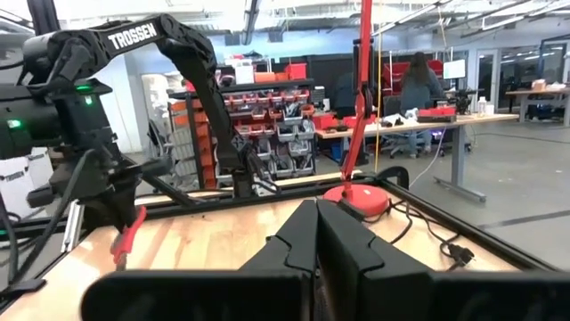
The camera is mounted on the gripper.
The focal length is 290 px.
Looking at this photo, what's the depth of the spot at pixel x=531, y=195? Answer in a sentence. -> The depth is 2.79 meters.
Camera distance of the spot at pixel x=184, y=61? Answer in a sentence. -> I'd estimate 0.56 meters.
I'd like the distance from the camera to the spot at pixel x=541, y=65. Tell me briefly. -> About 5.05 meters.
Distance from the spot at pixel x=531, y=195 to the spot at pixel x=541, y=65? Tell me briefly. -> About 3.71 meters, straight-line.
In three-dimensional space, how far apart are the spot at pixel x=156, y=27 and the spot at pixel x=121, y=114? Tell me briefly. -> 4.68 meters
What's the camera-distance offset of the spot at pixel x=121, y=114 beyond the spot at pixel x=156, y=27? Tell me briefly. -> Approximately 4.00 meters.
So how far away from us is the spot at pixel x=548, y=38 in this picture? Tell me briefly. -> 5.05 meters, roughly.
